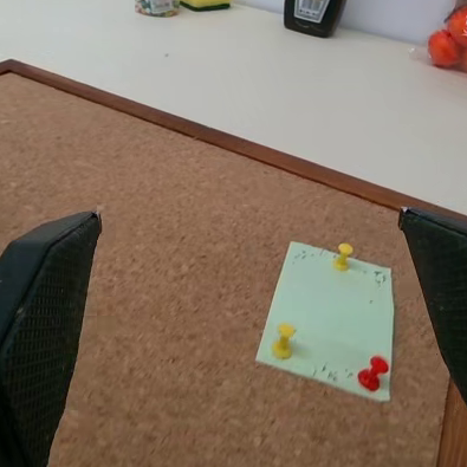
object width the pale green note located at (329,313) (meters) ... 0.052
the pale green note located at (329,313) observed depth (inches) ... 7.9
